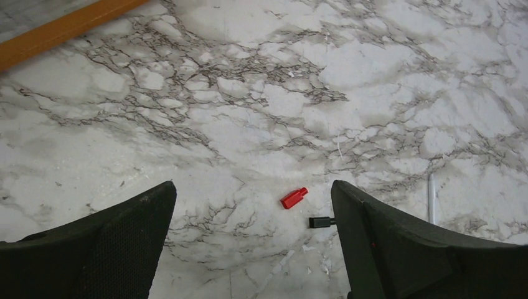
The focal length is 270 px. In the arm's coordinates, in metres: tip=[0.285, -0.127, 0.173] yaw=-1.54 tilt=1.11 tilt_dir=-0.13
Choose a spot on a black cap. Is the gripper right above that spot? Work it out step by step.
Black cap: at (320, 222)
Spot straight below the gripper: (211, 198)
Gap right in the image: about 0.128 m
Gap up in the image: about -0.027 m
Image right, in the arm's axes = (cos(yaw), sin(yaw)) = (cos(-1.54), sin(-1.54)) = (0.031, -1.000)
Image up, in the arm's axes = (-sin(yaw), cos(yaw)) = (1.000, 0.031)
Move = gap right * image right + gap up * image up = 0.128 * (0.031, -1.000) + (-0.027) * (1.000, 0.031) = (-0.023, -0.129) m
New position = tip + move = (0.285, -0.127) + (-0.023, -0.129) = (0.262, -0.256) m
Length of the move = sqrt((-0.023)^2 + (-0.129)^2) = 0.131 m
Lined up (within 0.02 m)? 0.131 >= 0.02, so no
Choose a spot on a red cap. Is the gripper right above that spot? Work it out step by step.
Red cap: at (294, 198)
Spot straight below the gripper: (211, 198)
Gap right in the image: about 0.095 m
Gap up in the image: about 0.001 m
Image right, in the arm's axes = (cos(yaw), sin(yaw)) = (cos(-1.54), sin(-1.54)) = (0.031, -1.000)
Image up, in the arm's axes = (-sin(yaw), cos(yaw)) = (1.000, 0.031)
Move = gap right * image right + gap up * image up = 0.095 * (0.031, -1.000) + 0.001 * (1.000, 0.031) = (0.004, -0.095) m
New position = tip + move = (0.285, -0.127) + (0.004, -0.095) = (0.289, -0.222) m
Length of the move = sqrt(0.004^2 + (-0.095)^2) = 0.095 m
Lined up (within 0.02 m)? 0.095 >= 0.02, so no
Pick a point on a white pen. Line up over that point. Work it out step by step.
White pen: at (431, 198)
Spot straight below the gripper: (211, 198)
Gap right in the image: about 0.320 m
Gap up in the image: about 0.003 m
Image right, in the arm's axes = (cos(yaw), sin(yaw)) = (cos(-1.54), sin(-1.54)) = (0.031, -1.000)
Image up, in the arm's axes = (-sin(yaw), cos(yaw)) = (1.000, 0.031)
Move = gap right * image right + gap up * image up = 0.320 * (0.031, -1.000) + 0.003 * (1.000, 0.031) = (0.013, -0.320) m
New position = tip + move = (0.285, -0.127) + (0.013, -0.320) = (0.298, -0.447) m
Length of the move = sqrt(0.013^2 + (-0.320)^2) = 0.320 m
Lined up already (within 0.02 m)? 0.320 >= 0.02, so no
